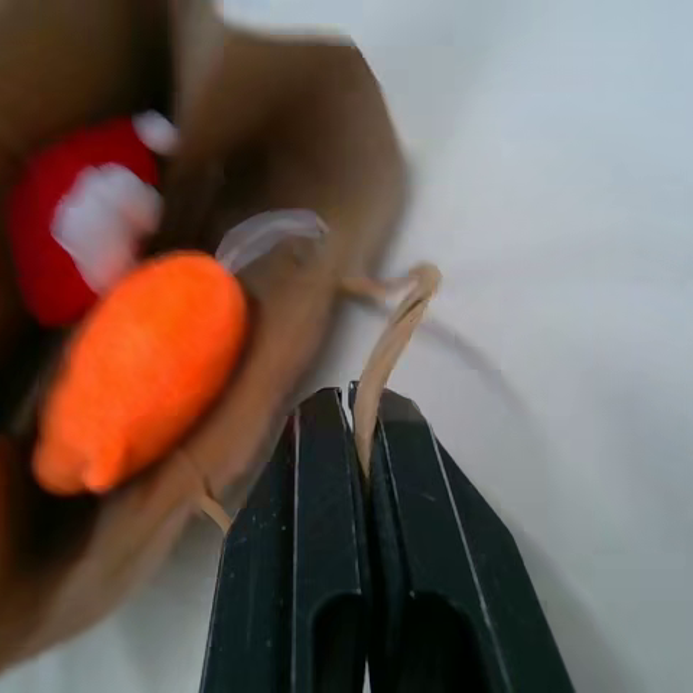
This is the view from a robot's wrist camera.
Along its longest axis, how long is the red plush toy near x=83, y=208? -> I'd put the red plush toy near x=83, y=208 at 78 millimetres.
